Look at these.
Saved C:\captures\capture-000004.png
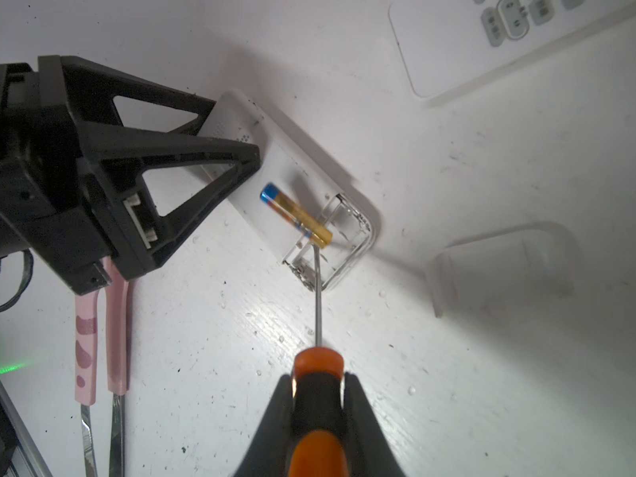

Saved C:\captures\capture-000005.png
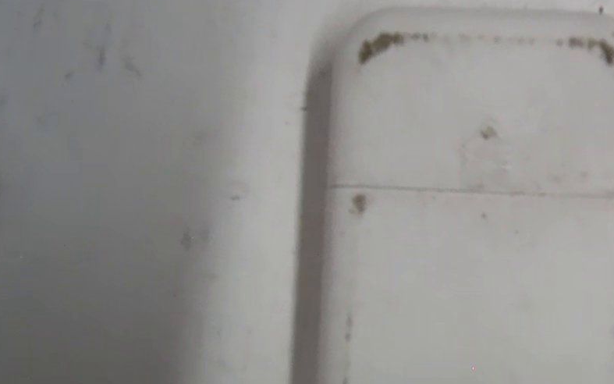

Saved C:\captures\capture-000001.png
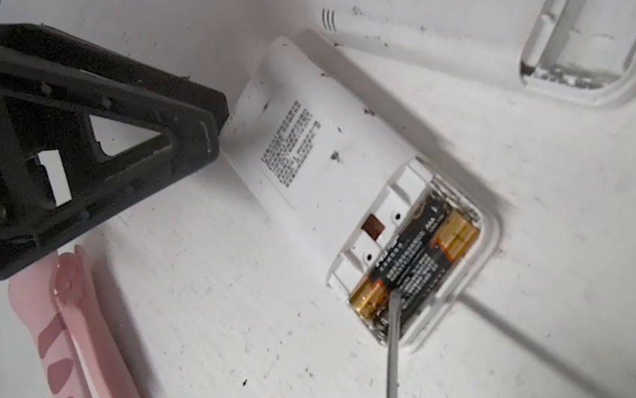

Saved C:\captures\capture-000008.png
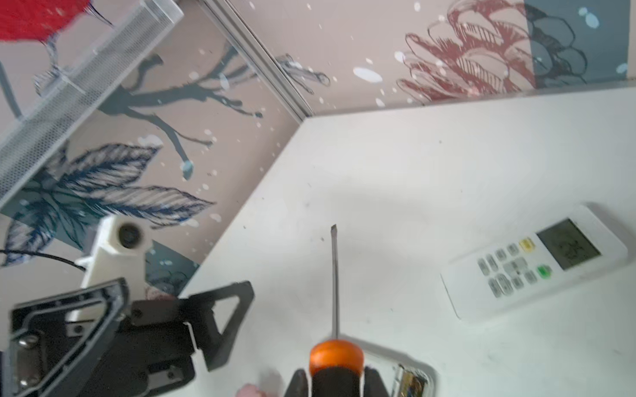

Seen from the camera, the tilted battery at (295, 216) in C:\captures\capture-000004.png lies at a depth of 5.6 in.
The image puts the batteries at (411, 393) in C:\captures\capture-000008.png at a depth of 9.1 in.
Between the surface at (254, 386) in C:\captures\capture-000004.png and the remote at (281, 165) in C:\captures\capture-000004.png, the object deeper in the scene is the surface at (254, 386) in C:\captures\capture-000004.png.
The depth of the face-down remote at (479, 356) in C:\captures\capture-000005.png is 3.0 in.
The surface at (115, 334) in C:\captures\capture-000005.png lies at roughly 4.6 in from the camera.
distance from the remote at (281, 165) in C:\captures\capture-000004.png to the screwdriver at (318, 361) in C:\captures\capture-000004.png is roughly 4.0 in
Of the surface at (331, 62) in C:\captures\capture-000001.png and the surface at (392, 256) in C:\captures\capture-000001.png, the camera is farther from the surface at (331, 62) in C:\captures\capture-000001.png.
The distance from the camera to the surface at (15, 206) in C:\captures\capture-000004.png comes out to 3.6 in.
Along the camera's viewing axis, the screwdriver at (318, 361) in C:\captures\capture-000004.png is 3.5 in out.
